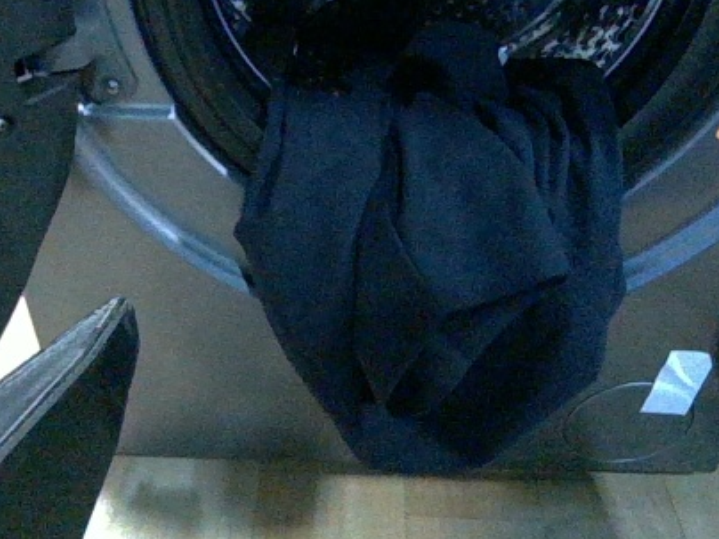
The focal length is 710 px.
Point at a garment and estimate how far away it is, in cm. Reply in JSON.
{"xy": [433, 239], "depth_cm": 42.4}
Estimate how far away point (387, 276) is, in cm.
43.3
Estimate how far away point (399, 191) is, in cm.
44.6
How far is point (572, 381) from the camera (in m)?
0.49
